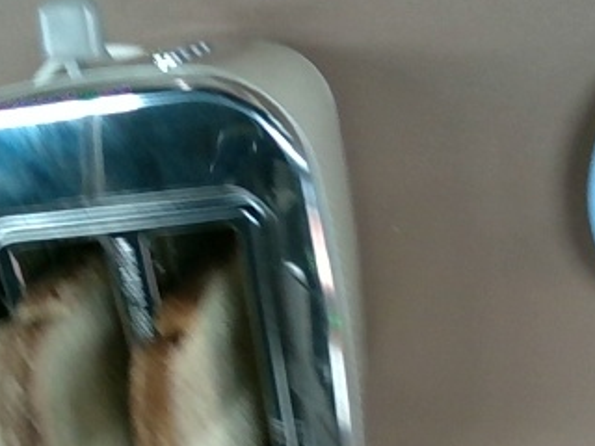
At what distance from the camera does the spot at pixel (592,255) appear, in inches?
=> Somewhere near 17.6 in.
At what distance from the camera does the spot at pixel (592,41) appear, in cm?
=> 41.1 cm, roughly.
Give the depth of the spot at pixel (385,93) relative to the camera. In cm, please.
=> Approximately 42.9 cm.
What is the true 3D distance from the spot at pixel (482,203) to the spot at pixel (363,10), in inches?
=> Looks like 5.3 in.
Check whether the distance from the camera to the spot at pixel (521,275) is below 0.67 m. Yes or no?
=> Yes
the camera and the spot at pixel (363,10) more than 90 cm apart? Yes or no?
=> No
